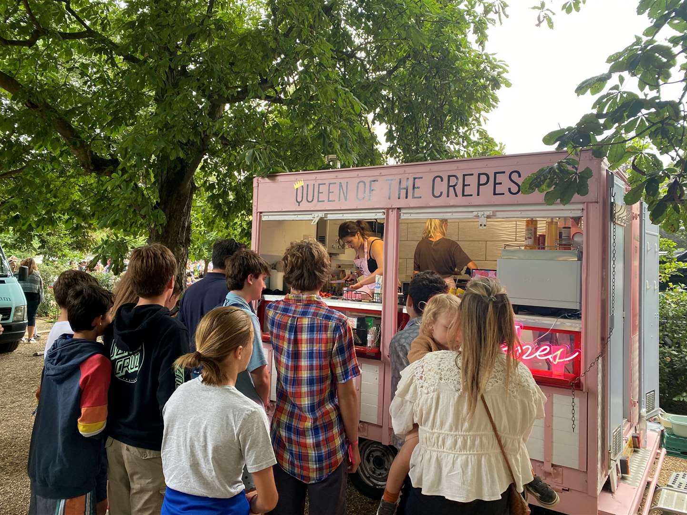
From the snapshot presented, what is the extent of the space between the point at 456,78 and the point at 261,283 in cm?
613

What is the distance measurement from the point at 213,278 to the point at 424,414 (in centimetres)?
195

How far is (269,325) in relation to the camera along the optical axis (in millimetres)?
2751

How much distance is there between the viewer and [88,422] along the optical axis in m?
2.36

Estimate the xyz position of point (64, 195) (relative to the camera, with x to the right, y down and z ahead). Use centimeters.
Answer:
(-504, -112, 920)

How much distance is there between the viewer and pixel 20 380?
28.6ft

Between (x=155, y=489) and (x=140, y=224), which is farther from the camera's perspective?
(x=140, y=224)

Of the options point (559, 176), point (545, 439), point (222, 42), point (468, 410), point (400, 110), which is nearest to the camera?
point (468, 410)

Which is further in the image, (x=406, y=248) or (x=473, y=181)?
(x=406, y=248)

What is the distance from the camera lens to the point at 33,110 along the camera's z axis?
772cm

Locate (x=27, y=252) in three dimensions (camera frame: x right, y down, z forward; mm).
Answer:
(-14010, -221, 22585)

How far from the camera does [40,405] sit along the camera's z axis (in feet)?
8.58

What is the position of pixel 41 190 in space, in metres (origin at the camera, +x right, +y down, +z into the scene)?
(-5.31, -1.17, 8.95)

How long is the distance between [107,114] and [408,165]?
216 inches

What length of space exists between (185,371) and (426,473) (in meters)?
1.23

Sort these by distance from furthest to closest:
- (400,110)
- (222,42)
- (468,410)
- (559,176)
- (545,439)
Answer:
1. (400,110)
2. (222,42)
3. (545,439)
4. (559,176)
5. (468,410)

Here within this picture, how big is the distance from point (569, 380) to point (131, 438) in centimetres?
273

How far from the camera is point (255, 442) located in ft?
6.25

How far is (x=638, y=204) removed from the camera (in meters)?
4.45

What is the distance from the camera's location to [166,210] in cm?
818

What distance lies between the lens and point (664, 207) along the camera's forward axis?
2.15 metres

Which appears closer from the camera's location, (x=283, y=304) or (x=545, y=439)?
(x=283, y=304)

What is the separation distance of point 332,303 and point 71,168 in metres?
7.03
